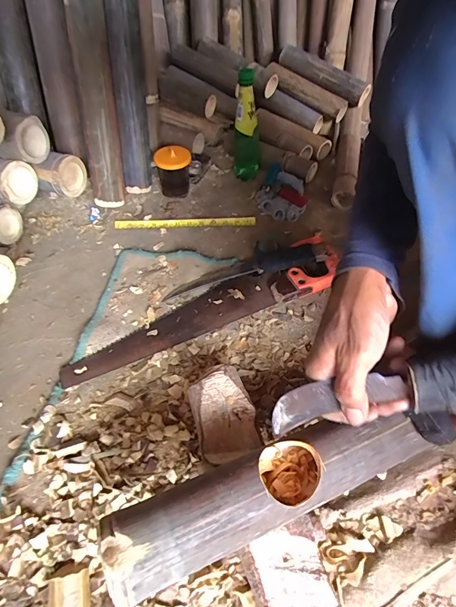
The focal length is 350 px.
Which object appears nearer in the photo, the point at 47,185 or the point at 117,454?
the point at 117,454

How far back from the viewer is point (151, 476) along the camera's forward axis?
1.443 ft

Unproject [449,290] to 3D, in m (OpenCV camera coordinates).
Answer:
(0.175, -0.010, 0.280)

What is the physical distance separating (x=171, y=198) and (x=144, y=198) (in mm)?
59

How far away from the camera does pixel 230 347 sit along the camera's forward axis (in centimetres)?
55.6

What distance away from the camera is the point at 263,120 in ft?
2.922

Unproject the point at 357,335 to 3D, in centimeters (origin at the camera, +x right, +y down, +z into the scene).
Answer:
(10.4, 2.6, 28.4)

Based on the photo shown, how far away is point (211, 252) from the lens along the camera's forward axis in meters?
0.693

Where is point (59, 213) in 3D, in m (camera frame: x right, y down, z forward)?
(-0.365, -0.195, 0.768)

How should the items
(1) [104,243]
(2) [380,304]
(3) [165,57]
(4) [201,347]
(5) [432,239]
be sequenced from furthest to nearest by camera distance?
(3) [165,57] > (1) [104,243] > (4) [201,347] > (2) [380,304] > (5) [432,239]

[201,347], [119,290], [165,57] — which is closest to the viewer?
[201,347]

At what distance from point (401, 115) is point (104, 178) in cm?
63.7

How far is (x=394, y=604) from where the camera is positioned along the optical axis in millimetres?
363

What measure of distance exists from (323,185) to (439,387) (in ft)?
2.220

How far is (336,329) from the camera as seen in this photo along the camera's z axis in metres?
0.296

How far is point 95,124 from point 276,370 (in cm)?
56.3

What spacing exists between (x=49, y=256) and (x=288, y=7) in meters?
0.861

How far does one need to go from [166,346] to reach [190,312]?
74mm

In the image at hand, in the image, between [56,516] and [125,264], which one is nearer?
[56,516]

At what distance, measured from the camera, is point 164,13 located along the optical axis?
3.293 feet

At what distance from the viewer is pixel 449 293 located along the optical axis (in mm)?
283

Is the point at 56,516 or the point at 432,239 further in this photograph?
the point at 56,516

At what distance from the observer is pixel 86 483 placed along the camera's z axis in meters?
0.437
